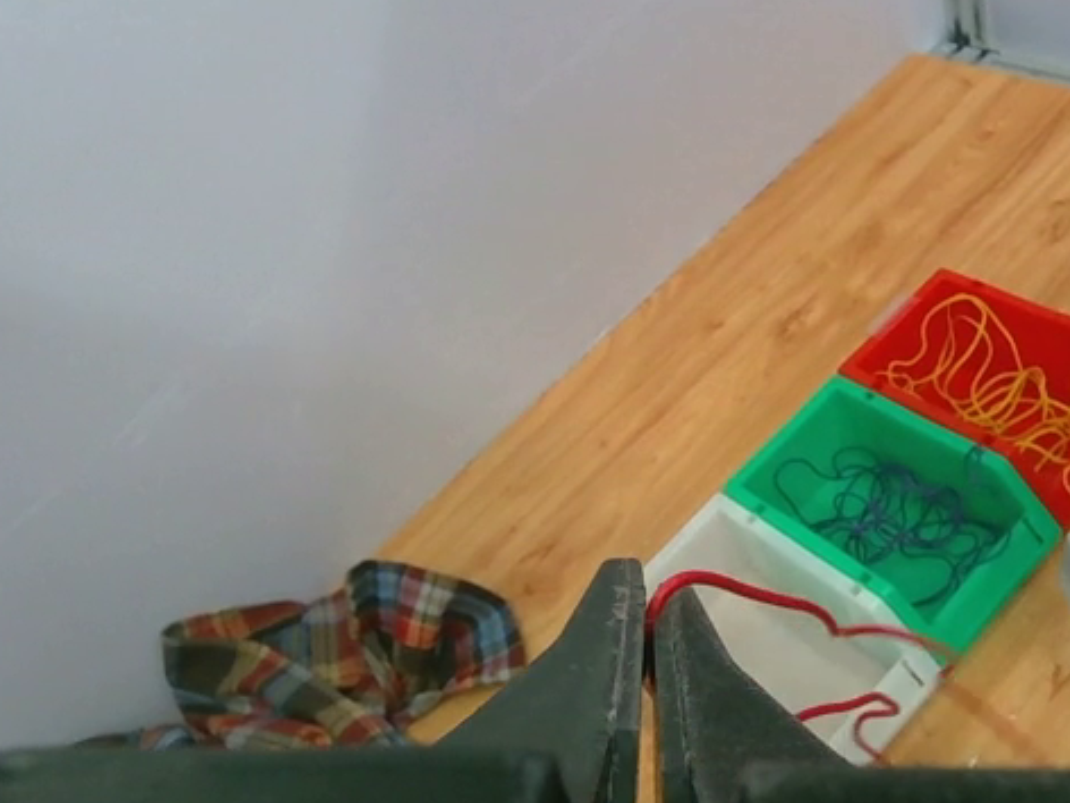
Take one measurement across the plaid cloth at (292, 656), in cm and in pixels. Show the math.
True size ≈ 27.9 cm
Edges: (167, 662), (522, 645)
Size in the image = √((522 − 167)² + (662 − 645)²) = 355 px
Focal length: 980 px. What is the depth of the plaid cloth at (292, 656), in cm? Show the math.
Distance from the camera = focal length × true size / size in the image = 980 × 27.9 / 355 = 77.0 cm
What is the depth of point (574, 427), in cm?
85.7
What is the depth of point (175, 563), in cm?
72.9
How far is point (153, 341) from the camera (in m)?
0.646
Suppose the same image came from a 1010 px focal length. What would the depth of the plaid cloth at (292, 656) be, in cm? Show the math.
Distance from the camera = focal length × true size / size in the image = 1010 × 27.9 / 355 = 79.4 cm
